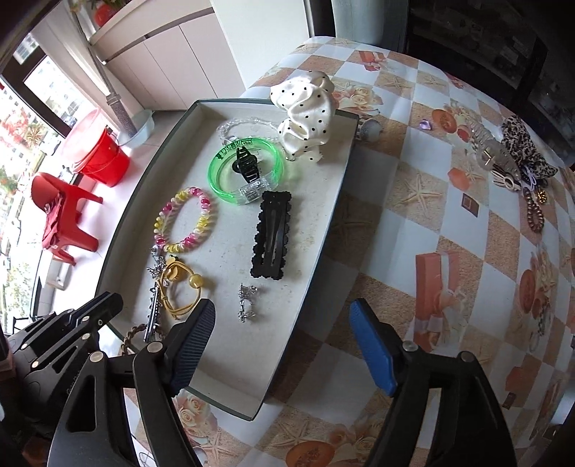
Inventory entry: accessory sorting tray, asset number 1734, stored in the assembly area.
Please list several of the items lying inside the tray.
Dotted scrunchie, green band, beaded bracelet, black hair clip
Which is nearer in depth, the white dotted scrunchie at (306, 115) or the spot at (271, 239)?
white dotted scrunchie
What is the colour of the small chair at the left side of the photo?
The small chair is red.
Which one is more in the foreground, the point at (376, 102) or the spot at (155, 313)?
spot at (155, 313)
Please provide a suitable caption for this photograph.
A robotic gripper is positioned above a tray of assorted hair and jewellery accessories on a patterned tablecloth.
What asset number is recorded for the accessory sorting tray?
1734
